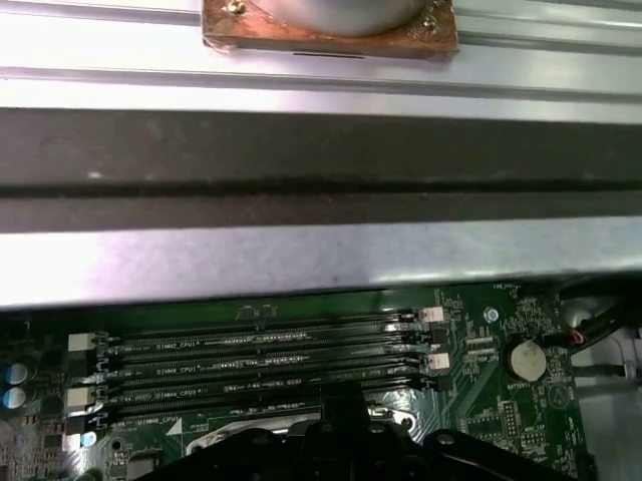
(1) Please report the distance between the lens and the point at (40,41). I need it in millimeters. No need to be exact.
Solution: 210
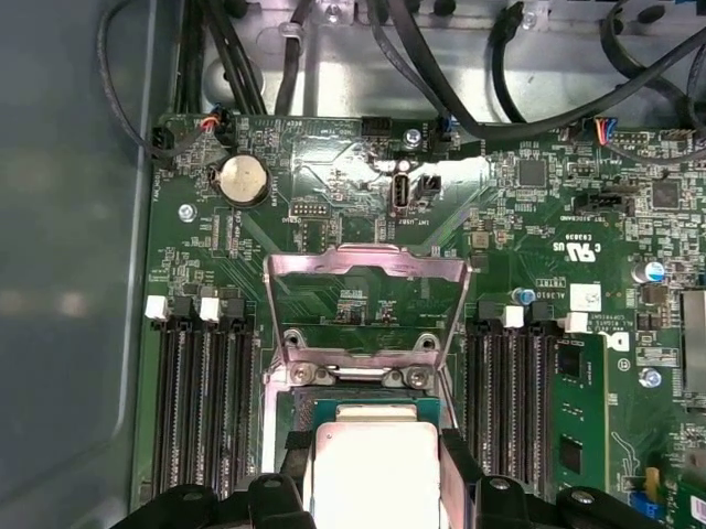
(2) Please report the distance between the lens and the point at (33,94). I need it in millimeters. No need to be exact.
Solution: 119
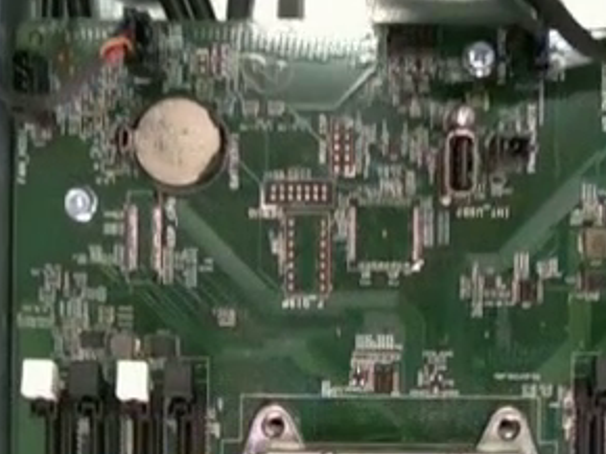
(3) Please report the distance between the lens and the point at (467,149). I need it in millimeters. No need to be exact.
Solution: 186
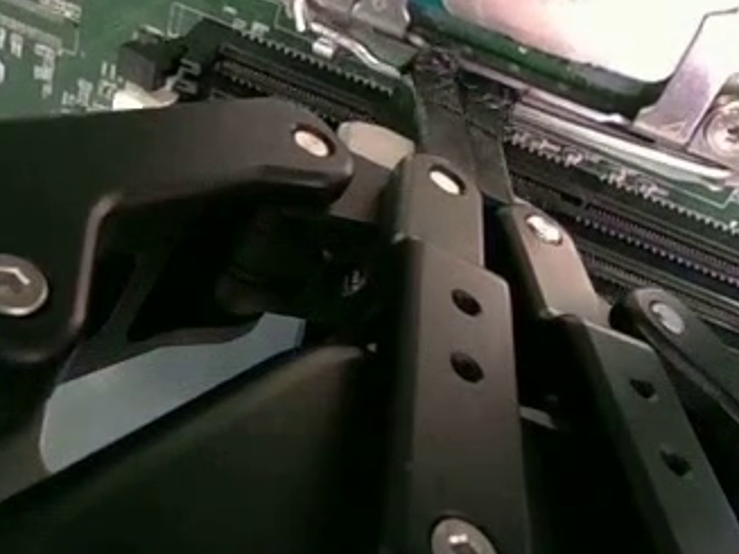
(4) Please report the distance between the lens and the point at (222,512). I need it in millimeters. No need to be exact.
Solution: 68
